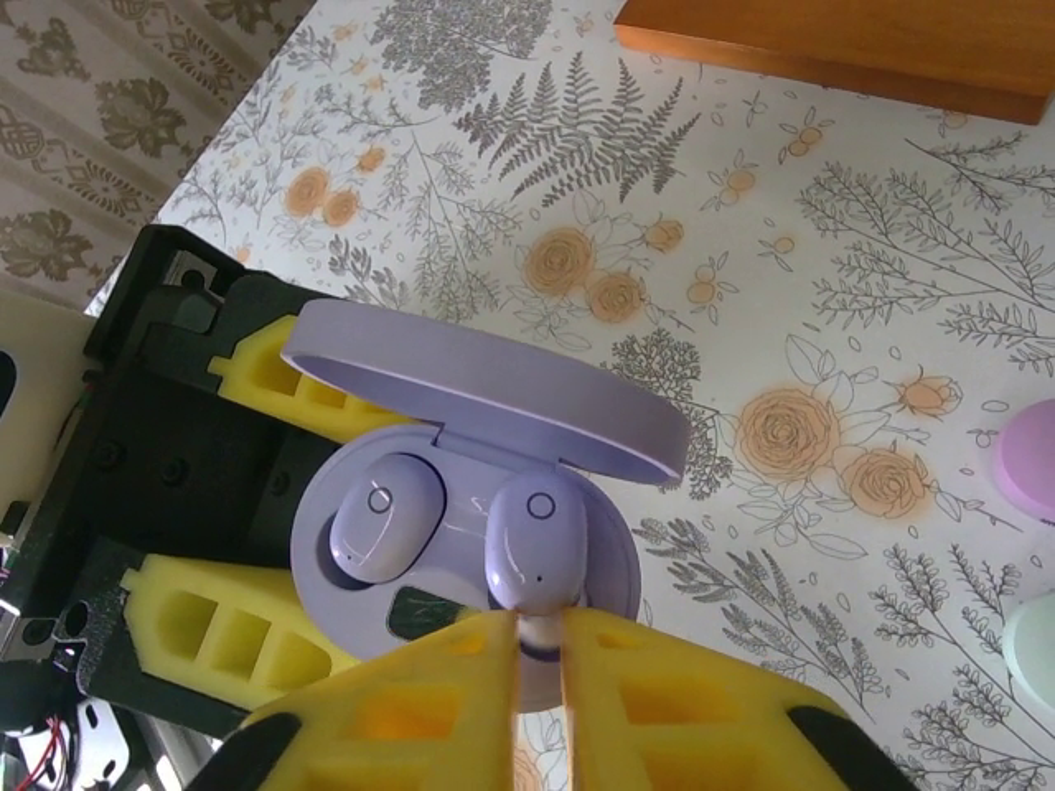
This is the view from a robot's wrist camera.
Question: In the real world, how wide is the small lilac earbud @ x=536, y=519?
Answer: 15 mm

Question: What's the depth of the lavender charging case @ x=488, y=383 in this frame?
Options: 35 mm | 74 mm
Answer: 74 mm

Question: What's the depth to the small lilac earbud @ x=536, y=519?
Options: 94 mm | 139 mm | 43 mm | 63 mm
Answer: 94 mm

